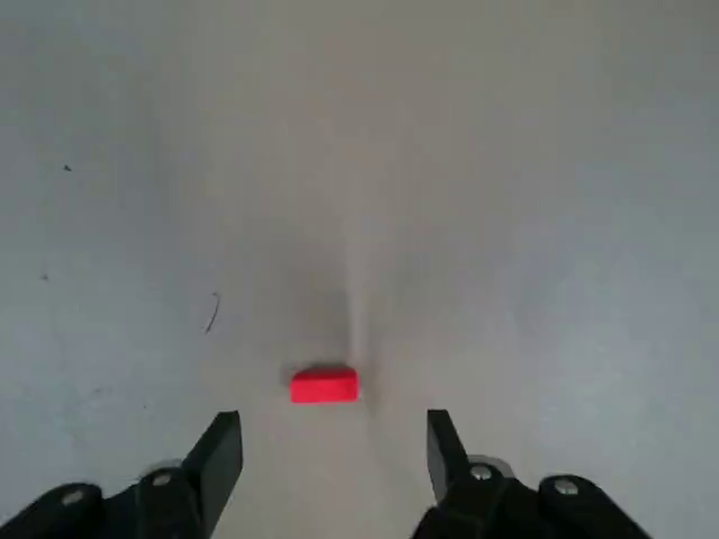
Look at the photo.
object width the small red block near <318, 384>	0.017 m
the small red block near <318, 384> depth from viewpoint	0.202 m
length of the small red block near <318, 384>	0.031 m
